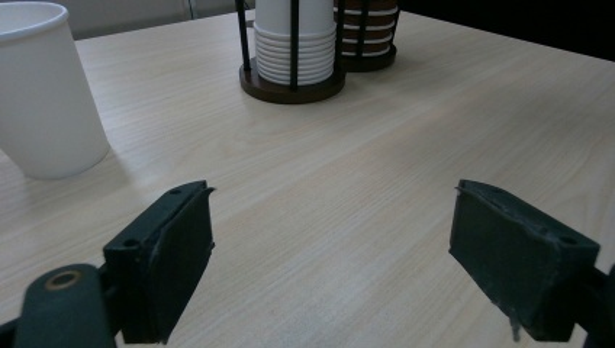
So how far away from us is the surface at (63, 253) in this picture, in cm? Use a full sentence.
The camera sees the surface at (63, 253) at a depth of 16.3 cm.
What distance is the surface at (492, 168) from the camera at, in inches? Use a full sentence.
The z-distance from the camera to the surface at (492, 168) is 8.8 in.
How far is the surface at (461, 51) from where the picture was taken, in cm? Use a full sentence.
The z-distance from the camera to the surface at (461, 51) is 40.0 cm.
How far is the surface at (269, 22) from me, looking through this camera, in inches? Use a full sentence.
The surface at (269, 22) has a depth from the camera of 10.3 in.
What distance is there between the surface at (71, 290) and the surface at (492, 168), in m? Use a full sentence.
The 3D distance between the surface at (71, 290) and the surface at (492, 168) comes to 0.243 m.
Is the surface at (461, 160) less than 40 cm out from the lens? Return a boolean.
true
